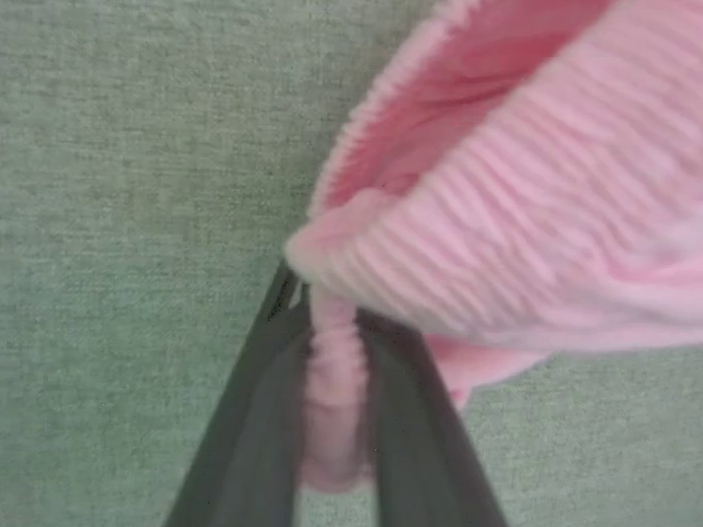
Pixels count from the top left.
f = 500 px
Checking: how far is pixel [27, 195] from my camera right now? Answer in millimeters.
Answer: 94 millimeters
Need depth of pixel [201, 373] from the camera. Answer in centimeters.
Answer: 11.5 centimeters
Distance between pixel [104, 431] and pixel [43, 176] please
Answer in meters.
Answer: 0.059 meters
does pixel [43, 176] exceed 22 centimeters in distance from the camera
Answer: nope
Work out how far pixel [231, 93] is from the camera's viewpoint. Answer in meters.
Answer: 0.100 meters
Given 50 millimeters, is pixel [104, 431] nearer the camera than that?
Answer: nope
